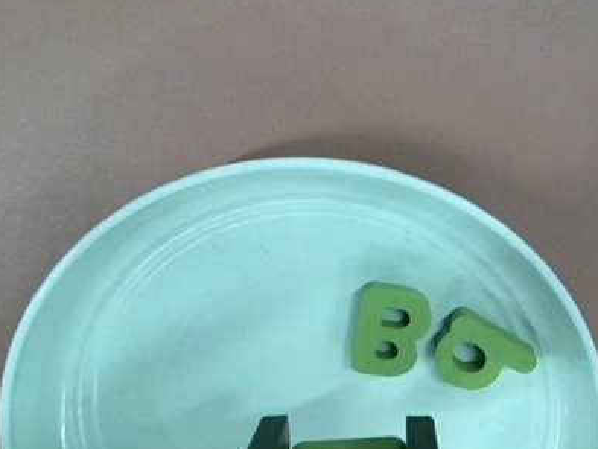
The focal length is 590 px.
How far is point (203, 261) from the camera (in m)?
0.196
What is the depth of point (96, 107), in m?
0.191
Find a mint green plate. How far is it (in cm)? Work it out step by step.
Location: (197, 315)
Edges: (10, 354), (585, 325)
Span in the image = √((585 - 10)² + (354 - 325)²) = 576 px
Real span ≈ 17.8 cm
Depth = focal length × real span / span in the image = 590 × 17.8 / 576 = 18.2 cm
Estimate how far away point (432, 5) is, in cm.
18.6
